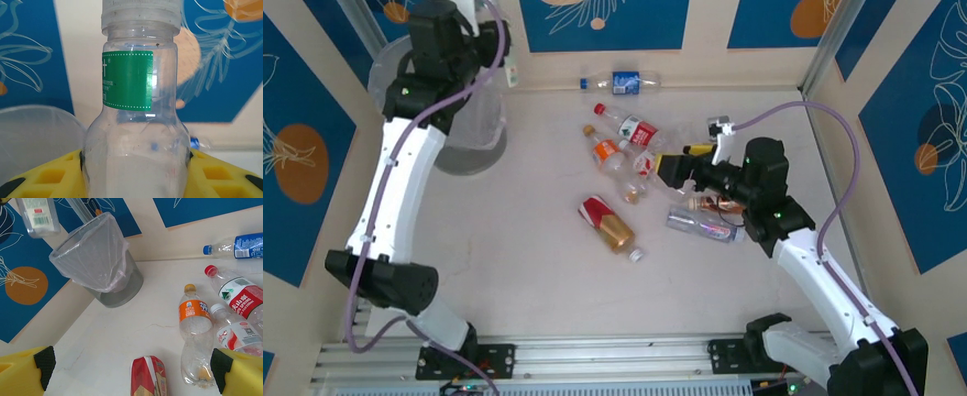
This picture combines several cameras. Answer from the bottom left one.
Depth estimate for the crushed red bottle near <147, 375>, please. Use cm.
31.3 cm

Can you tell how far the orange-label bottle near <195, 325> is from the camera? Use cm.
33.8 cm

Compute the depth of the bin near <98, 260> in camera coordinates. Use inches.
19.5 in

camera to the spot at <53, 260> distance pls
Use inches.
20.0 in

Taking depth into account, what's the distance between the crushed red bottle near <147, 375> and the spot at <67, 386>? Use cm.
32.0 cm

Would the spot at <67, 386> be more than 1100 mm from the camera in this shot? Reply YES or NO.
NO

